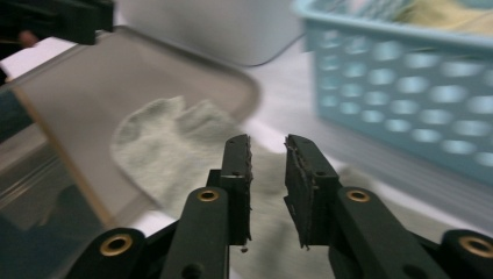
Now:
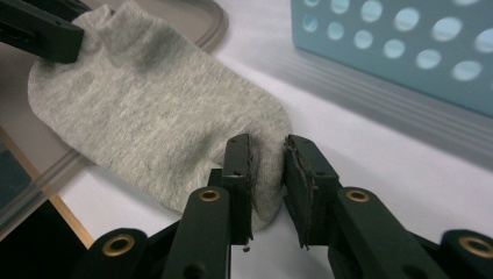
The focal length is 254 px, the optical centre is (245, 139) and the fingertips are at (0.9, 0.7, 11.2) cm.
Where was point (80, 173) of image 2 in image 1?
[144, 216]
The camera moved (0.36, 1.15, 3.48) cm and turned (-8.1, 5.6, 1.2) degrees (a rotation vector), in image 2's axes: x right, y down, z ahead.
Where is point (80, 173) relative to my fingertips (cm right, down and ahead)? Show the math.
In image 1: (144, 216)
Lens distortion: small
Without the rotation = (144, 216) rotated by (8.1, -5.6, -1.2) degrees = (119, 183)
Disparity in x = 119 − 80 = 39 px
Pixels from centre = 119 − 245 = -126 px
Depth = (focal length × move right − pixels from centre × move ahead) / disparity = (254 × 0.36 − (-126) × 3.48) / 39 = (91.44 − (-438.48)) / 39 = 529.92 / 39 = 13.6 cm
Right of the camera = (x − centre x) × depth / focal length = (80 − 245) × 13.6 / 254 = -8.8 cm
Down from the camera = (y − centre y) × depth / focal length = (173 − 139) × 13.6 / 254 = 1.8 cm
From the fingertips = (right, down, depth) − fingertips = (-8.8, 1.8, 13.6) − (0.9, 0.7, 11.2) = (-9.7, 1.1, 2.4) cm
Between the fingers? no
